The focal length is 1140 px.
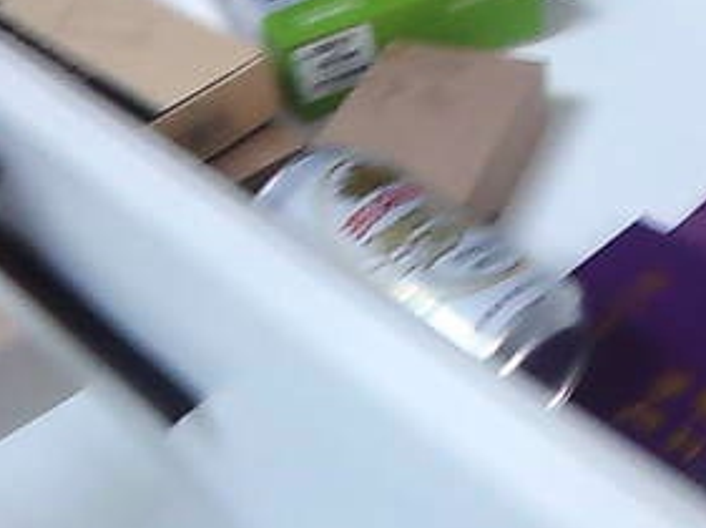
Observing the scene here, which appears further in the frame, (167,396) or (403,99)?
(403,99)

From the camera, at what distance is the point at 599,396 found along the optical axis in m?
0.378

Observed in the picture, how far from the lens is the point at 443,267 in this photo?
36.0 cm

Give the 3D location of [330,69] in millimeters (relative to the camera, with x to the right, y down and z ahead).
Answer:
(-10, -92, 542)

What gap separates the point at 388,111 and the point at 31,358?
1.454 meters

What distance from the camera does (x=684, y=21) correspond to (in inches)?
22.89

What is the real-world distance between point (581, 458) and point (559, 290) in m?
0.129

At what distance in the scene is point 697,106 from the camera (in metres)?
0.528

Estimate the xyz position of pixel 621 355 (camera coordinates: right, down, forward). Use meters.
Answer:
(0.093, 0.032, 0.390)

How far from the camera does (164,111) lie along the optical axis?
46.6 cm

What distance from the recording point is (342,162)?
412 millimetres

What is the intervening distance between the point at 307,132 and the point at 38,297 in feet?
0.562

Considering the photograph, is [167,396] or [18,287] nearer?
[167,396]

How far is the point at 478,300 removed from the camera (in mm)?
346

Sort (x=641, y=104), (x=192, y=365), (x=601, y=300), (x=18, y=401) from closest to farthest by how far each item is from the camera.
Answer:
(x=192, y=365) < (x=601, y=300) < (x=641, y=104) < (x=18, y=401)

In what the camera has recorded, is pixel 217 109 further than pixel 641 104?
No

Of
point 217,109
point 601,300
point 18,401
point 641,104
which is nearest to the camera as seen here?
point 601,300

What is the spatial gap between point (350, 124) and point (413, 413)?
0.879 ft

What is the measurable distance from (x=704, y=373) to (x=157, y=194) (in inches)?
7.52

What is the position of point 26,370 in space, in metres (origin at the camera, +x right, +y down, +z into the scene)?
(-0.503, 0.166, 1.821)

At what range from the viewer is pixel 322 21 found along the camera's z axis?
53.5cm

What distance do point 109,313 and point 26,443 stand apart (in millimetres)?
295

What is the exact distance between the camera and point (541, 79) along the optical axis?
0.512m
